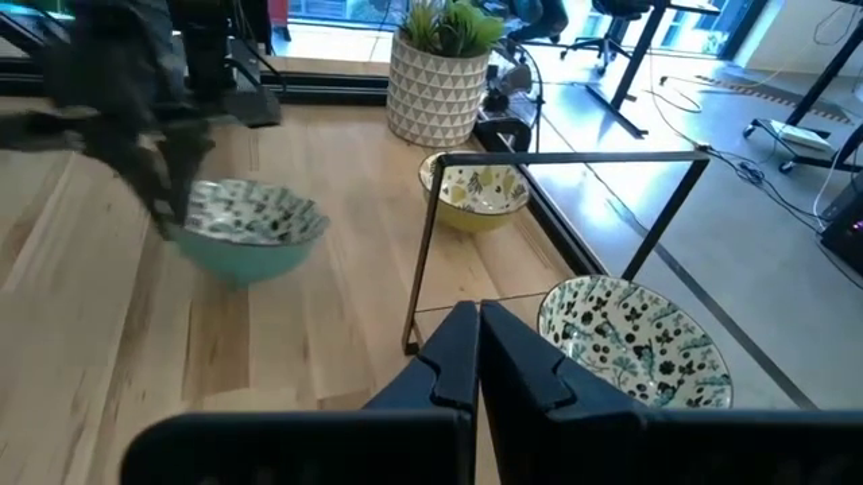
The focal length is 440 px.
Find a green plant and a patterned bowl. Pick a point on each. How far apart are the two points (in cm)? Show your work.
Green plant: pixel (448, 28), depth ≈ 54.0 cm
Patterned bowl: pixel (610, 322), depth ≈ 32.2 cm
Gap in the image plane ≈ 34.5 cm
Depth gap = 54.0 - 32.2 = 21.8 cm
Total distance = √(gap in the image plane² + depth gap²) = √(34.5² + 21.8²) = 40.8 cm
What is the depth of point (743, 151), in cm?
302.8
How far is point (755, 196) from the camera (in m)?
2.573
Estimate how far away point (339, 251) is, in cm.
43.3
